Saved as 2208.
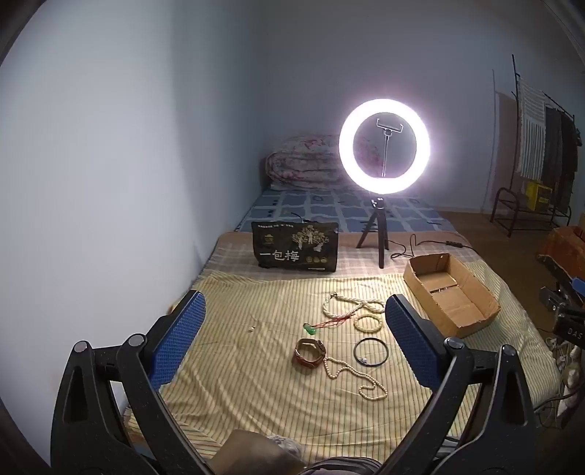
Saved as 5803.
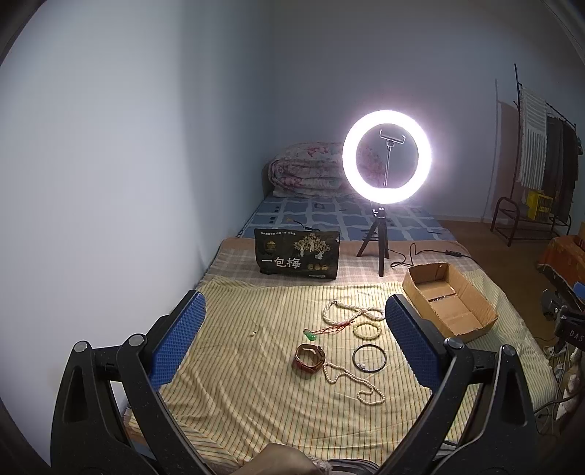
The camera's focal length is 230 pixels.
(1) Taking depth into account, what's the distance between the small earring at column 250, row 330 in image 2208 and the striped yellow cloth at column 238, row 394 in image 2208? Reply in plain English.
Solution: Straight-line distance, the small earring at column 250, row 330 in image 2208 to the striped yellow cloth at column 238, row 394 in image 2208: 154 millimetres.
